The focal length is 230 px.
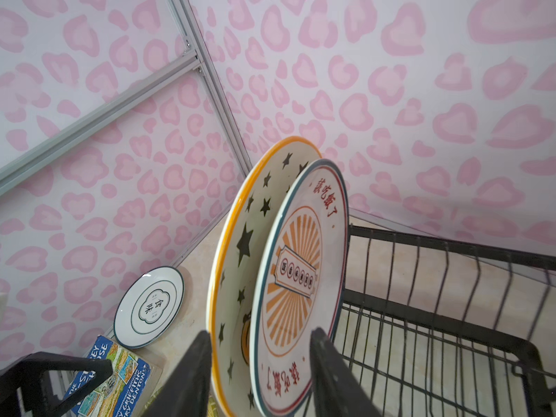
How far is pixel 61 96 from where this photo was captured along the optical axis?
432 millimetres

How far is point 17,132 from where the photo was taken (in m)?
0.40

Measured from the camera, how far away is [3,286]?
1.441 feet

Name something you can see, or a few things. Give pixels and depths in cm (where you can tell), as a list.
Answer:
- dark-rimmed white plate [149, 307]: 58.8 cm
- blue printed box [110, 375]

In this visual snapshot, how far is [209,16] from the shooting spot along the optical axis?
533 mm

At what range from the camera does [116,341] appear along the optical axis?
54.9 cm

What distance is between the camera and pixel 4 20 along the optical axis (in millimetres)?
355

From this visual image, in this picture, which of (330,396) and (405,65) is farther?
(405,65)

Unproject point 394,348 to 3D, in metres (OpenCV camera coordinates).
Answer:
(0.196, 0.223, 0.416)

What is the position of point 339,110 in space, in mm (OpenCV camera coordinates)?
(124, -189, 496)

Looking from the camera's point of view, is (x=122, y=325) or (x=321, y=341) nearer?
(x=321, y=341)

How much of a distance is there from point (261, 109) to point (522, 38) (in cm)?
46.9

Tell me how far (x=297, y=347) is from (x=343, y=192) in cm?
14.9

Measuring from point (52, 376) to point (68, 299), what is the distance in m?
0.44

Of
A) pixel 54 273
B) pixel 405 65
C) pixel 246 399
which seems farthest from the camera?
pixel 54 273

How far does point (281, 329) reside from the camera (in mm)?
192

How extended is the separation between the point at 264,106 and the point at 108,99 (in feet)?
1.20

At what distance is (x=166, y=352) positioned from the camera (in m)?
0.50
